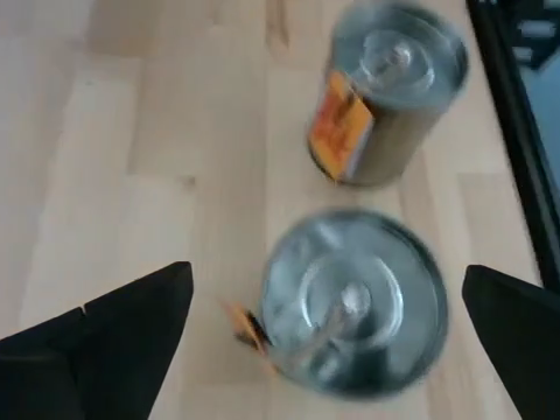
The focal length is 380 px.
Can you measure the silver tin near (352, 296) to the spot at (88, 383)?
Answer: About 105 millimetres.
What's the z-distance of the spot at (452, 257) from the camera?
Answer: The spot at (452, 257) sits about 254 millimetres away.
What's the camera's distance to the spot at (61, 79)?
Answer: I'd say 282 millimetres.
Given the silver tin near (352, 296) and the spot at (74, 82), return the one closer to the camera.
Answer: Looks like the silver tin near (352, 296).
How far is the spot at (61, 79) away from the spot at (369, 251)?
Answer: About 260 millimetres apart.
The spot at (531, 337) and the spot at (369, 251): which one is nearer to the camera?
Answer: The spot at (531, 337), it seems.
